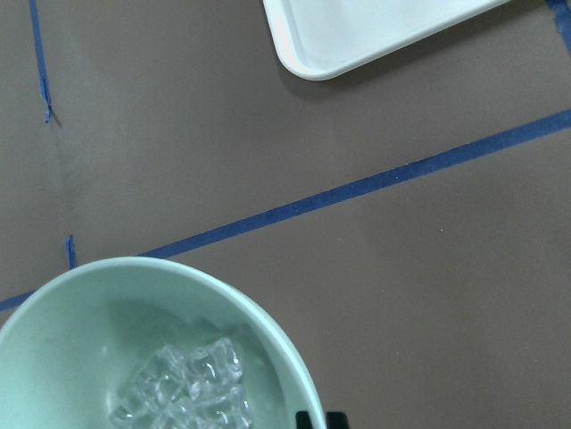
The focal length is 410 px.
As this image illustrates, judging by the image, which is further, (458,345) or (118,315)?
(458,345)

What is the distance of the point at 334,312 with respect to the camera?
273 millimetres

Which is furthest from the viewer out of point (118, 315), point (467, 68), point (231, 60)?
point (231, 60)

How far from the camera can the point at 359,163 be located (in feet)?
0.894

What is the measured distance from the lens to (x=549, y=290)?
0.227m

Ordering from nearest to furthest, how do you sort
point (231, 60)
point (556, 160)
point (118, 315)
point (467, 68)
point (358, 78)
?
point (118, 315)
point (556, 160)
point (467, 68)
point (358, 78)
point (231, 60)

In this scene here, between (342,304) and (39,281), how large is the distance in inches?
11.34

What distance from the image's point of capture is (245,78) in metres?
0.310

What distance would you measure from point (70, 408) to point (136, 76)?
26.3 cm

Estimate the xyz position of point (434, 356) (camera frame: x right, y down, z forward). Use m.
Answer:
(0.089, 0.086, 0.247)

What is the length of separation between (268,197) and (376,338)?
0.119 metres

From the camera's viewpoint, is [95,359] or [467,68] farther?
[467,68]

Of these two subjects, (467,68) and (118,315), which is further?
(467,68)

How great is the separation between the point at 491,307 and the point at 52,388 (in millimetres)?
234

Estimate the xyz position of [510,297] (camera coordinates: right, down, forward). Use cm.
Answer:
(12.7, 4.8, 23.4)

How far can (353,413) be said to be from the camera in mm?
263

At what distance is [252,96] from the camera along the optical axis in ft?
1.007

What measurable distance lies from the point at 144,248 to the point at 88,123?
0.130 m

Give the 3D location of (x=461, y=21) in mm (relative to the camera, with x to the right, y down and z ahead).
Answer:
(108, -117, 253)

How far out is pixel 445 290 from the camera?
0.812ft

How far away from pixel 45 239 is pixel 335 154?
0.929ft

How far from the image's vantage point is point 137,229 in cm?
34.1

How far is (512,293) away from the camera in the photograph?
23.4 cm
